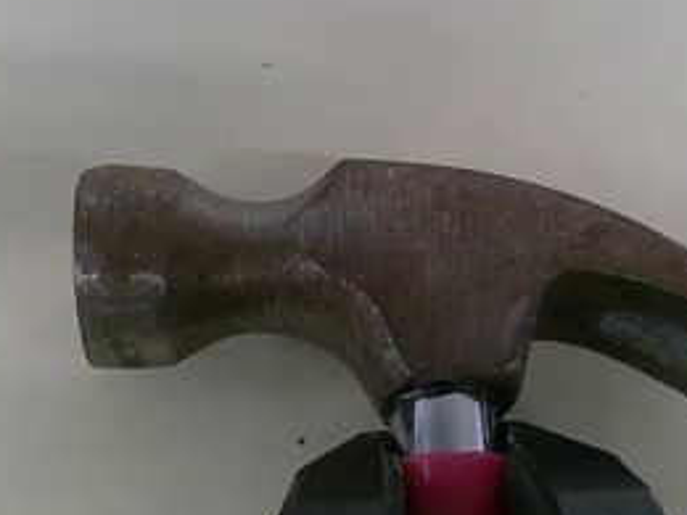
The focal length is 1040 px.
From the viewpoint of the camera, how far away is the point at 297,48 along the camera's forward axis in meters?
0.130

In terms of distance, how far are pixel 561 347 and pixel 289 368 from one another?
0.098ft

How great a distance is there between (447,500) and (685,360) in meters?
0.031

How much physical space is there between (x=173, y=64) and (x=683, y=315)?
6.7 cm

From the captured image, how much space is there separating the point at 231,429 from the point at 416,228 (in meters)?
0.030

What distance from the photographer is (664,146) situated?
12.6 cm

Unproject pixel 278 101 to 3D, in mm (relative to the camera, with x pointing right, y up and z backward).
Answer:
(-8, 18, -126)

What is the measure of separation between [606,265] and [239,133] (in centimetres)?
4.8

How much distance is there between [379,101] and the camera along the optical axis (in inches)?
5.01

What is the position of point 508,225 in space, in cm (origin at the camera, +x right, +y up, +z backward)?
(1.6, 0.3, -9.7)

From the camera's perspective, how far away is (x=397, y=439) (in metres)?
0.093

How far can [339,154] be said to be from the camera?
0.124 meters

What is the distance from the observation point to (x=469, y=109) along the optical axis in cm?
12.7

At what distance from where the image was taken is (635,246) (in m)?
0.098

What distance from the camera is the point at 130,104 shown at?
0.124 metres

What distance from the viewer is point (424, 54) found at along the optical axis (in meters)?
0.130

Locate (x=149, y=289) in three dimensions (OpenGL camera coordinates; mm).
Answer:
(-18, -3, -97)
